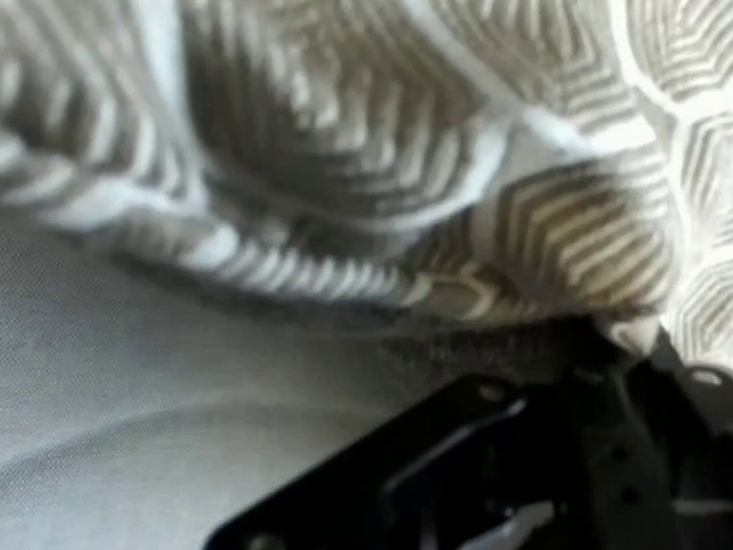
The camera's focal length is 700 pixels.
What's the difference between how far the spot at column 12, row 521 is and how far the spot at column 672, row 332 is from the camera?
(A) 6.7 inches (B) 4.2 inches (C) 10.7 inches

A

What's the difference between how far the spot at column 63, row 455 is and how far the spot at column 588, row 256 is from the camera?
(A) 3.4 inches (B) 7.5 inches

B

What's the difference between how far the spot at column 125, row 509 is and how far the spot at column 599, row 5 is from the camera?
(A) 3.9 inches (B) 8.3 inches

B

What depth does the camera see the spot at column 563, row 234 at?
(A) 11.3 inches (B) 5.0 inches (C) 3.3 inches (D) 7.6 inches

B

